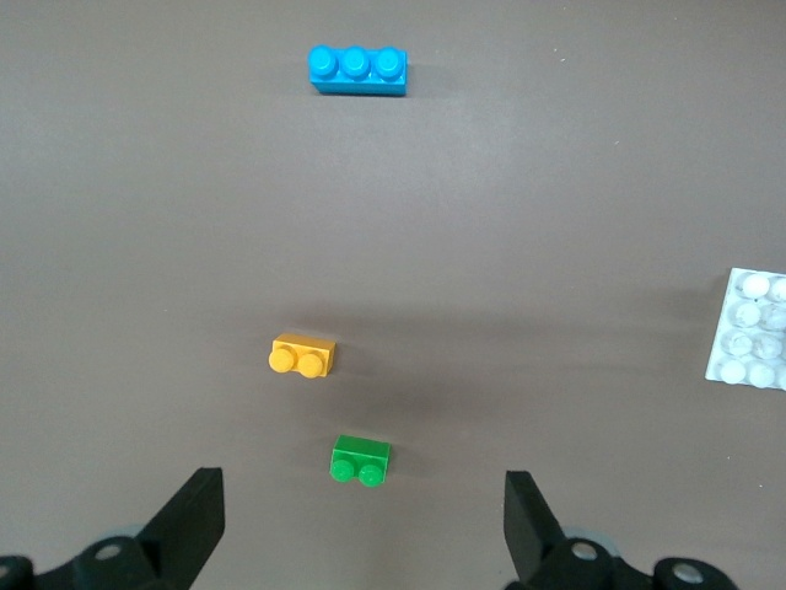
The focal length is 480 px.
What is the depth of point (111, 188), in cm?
53.0
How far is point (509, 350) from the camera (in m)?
0.541
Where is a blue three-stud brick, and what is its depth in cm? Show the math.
Pixel: (353, 70)
Endpoints: (309, 69), (405, 71)
Apparent span = √((405 − 309)² + (71 − 69)²) = 96 px
Actual span ≈ 9.2 cm
Distance = focal length × actual span ÷ apparent span = 480 × 9.2 ÷ 96 = 46.0 cm
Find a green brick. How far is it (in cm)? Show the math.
Pixel: (359, 457)
Endpoints: (331, 456), (387, 466)
Apparent span = √((387 − 331)² + (466 − 456)²) = 57 px
Actual span ≈ 6.3 cm
Distance = focal length × actual span ÷ apparent span = 480 × 6.3 ÷ 57 = 53.1 cm
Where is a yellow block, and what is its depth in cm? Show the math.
Pixel: (307, 355)
Endpoints: (271, 350), (332, 361)
Apparent span = √((332 − 271)² + (361 − 350)²) = 62 px
Actual span ≈ 6.5 cm
Distance = focal length × actual span ÷ apparent span = 480 × 6.5 ÷ 62 = 50.3 cm
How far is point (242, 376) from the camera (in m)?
0.561
